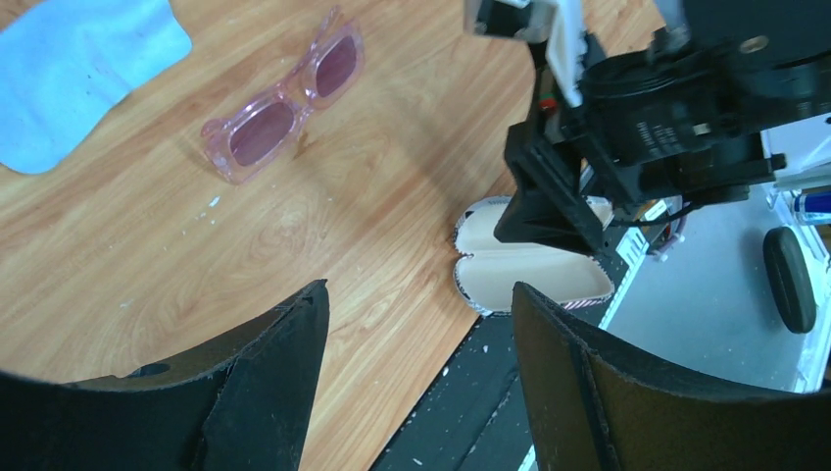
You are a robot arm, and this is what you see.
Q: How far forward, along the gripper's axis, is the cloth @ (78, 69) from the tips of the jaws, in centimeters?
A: Something like 14.4 cm.
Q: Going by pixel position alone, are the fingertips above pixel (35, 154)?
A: No.
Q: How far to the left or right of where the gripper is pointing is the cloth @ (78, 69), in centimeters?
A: Just about 19.5 cm to the left.
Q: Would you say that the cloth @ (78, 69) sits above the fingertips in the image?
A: Yes.
